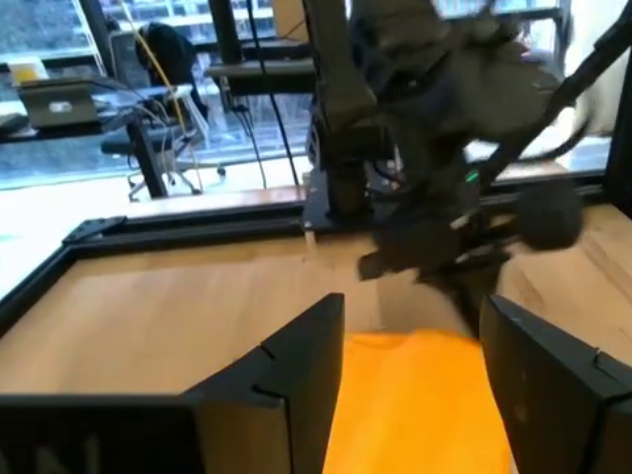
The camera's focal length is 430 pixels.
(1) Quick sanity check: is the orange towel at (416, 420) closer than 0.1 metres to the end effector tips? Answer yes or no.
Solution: no
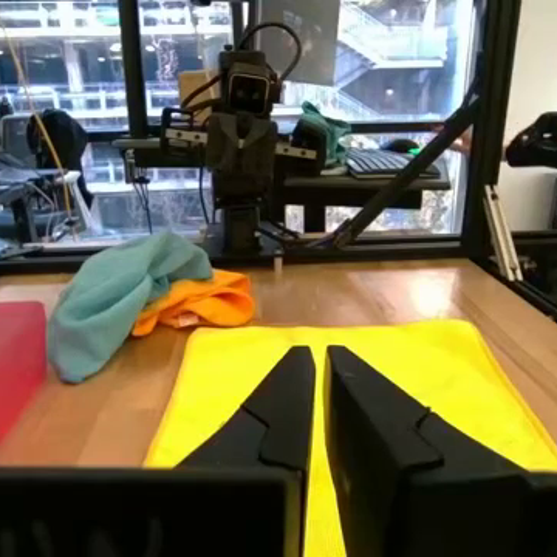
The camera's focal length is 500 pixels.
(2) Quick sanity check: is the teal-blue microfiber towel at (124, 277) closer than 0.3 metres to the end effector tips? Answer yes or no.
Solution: no
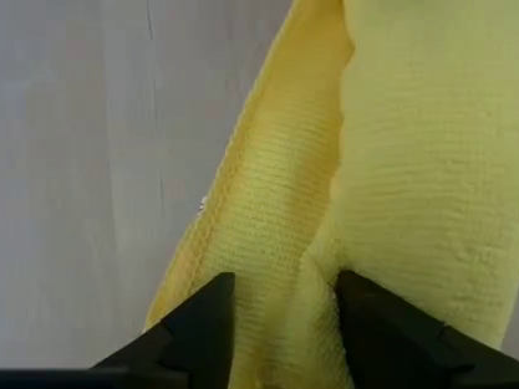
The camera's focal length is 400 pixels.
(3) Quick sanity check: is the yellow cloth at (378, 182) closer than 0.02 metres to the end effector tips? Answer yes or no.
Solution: no
